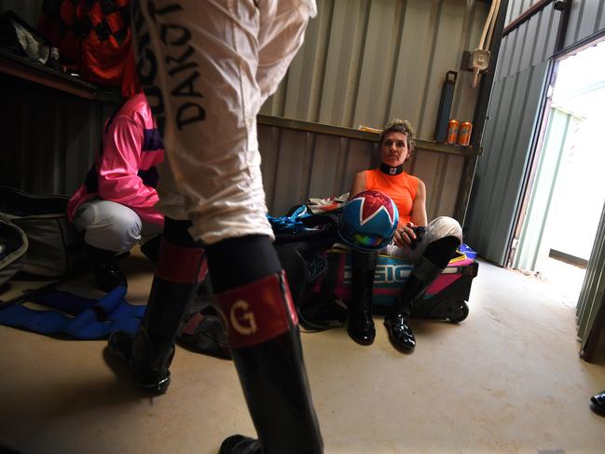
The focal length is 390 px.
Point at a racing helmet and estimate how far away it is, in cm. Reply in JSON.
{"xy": [368, 221], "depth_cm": 153.7}
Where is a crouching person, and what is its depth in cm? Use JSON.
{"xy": [121, 193], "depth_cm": 160.8}
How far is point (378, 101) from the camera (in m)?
2.306
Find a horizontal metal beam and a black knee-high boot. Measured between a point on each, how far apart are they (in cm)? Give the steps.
Horizontal metal beam: at (355, 133), depth: about 220.8 cm
Black knee-high boot: at (162, 314), depth: about 96.4 cm
Offset in the image plane: about 98.4 cm
Depth offset = 220.8 - 96.4 = 124.4 cm
Straight-line distance = sqrt(offset in the image plane^2 + depth offset^2) = sqrt(98.4^2 + 124.4^2) = 158.6 cm
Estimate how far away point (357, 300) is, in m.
1.625
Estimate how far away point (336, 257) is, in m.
1.699
